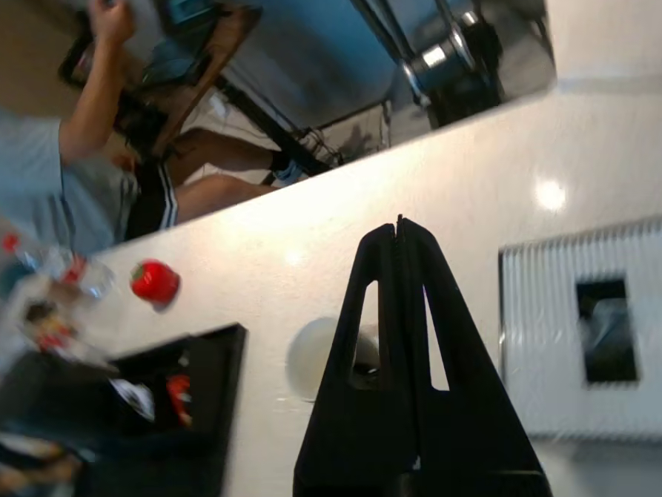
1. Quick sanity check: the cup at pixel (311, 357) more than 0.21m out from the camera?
Yes
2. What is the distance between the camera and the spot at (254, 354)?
Maybe 0.691m.
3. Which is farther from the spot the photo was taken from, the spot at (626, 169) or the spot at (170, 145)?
It's the spot at (170, 145).
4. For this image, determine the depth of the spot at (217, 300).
Estimated at 0.805m.
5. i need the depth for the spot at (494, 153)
About 0.575m from the camera.
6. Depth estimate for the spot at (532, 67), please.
Close to 1.377m.
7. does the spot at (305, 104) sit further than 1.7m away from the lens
Yes
